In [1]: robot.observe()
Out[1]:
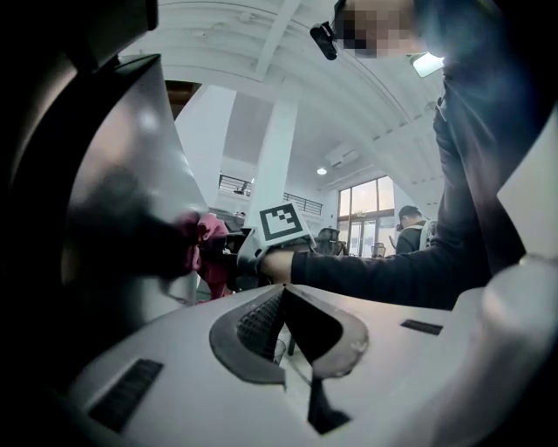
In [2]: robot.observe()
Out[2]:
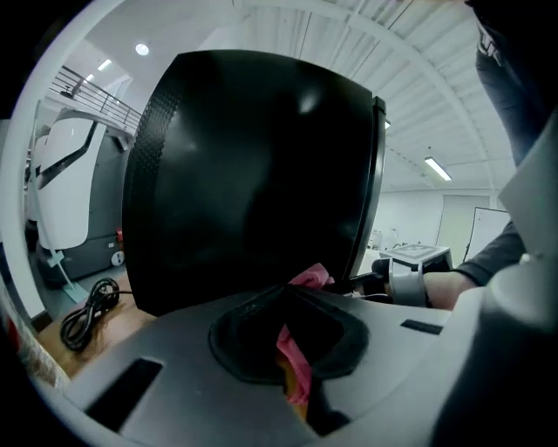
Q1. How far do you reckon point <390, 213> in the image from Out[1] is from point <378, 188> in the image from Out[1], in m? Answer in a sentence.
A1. The distance is about 1.36 metres.

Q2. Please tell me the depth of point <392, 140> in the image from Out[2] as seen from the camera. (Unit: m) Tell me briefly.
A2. Maybe 2.08 metres.

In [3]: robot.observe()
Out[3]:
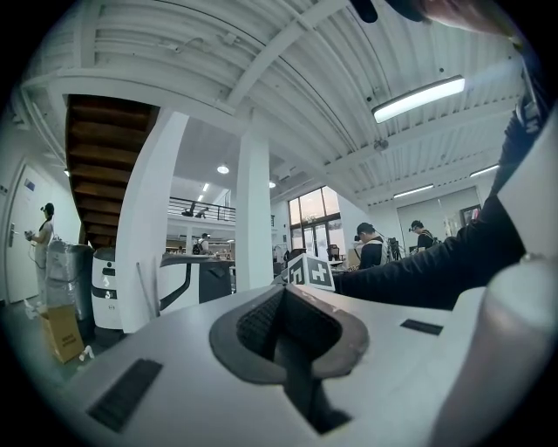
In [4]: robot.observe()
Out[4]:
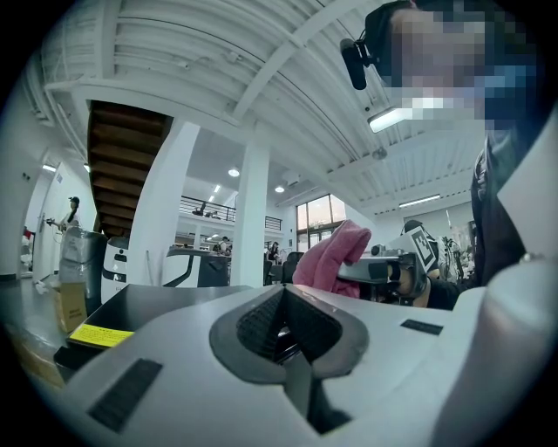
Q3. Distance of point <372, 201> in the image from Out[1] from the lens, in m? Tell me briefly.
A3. Close to 5.33 metres.

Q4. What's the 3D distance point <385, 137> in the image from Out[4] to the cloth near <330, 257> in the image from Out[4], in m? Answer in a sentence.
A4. The distance is about 2.33 metres.

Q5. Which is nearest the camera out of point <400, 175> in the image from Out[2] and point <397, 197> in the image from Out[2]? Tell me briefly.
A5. Closer: point <400, 175> in the image from Out[2]

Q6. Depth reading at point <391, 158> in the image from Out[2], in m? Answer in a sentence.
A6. It's about 2.74 metres away.

